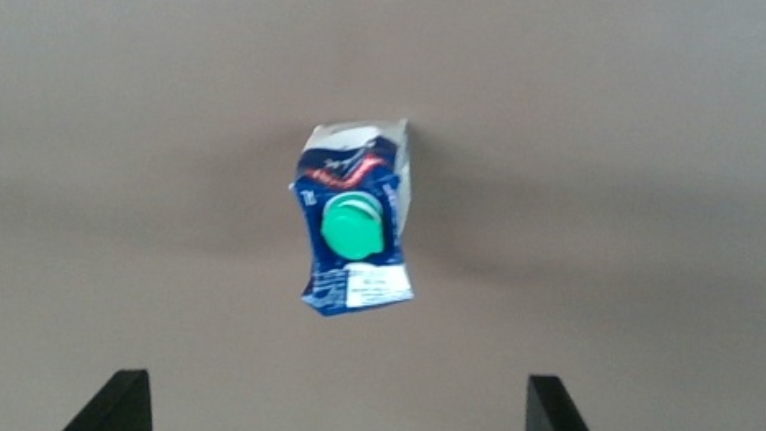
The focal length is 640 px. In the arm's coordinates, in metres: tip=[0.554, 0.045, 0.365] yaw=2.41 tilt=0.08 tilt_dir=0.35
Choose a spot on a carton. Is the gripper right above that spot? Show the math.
Carton: pixel (354, 220)
Going straight down, the gripper lands at: (375, 208)
Offset right in the image ≈ -0.012 m
Offset up in the image ≈ -0.005 m
Image right, in the arm's axes = (cos(yaw), sin(yaw)) = (cos(2.41), sin(2.41)) = (-0.744, 0.668)
Image up, in the arm's axes = (-sin(yaw), cos(yaw)) = (-0.668, -0.744)
Move = offset right × image right + offset up × image up = -0.012 × (-0.744, 0.668) + (-0.005) × (-0.668, -0.744) = (0.012, -0.004) m
Target = tip + move = (0.554, 0.045) + (0.012, -0.004) = (0.566, 0.041) m
Length of the move = √(0.012² + (-0.004)²) = 0.013 m
Lined up (within 0.02 m)? 0.013 < 0.02, so yes
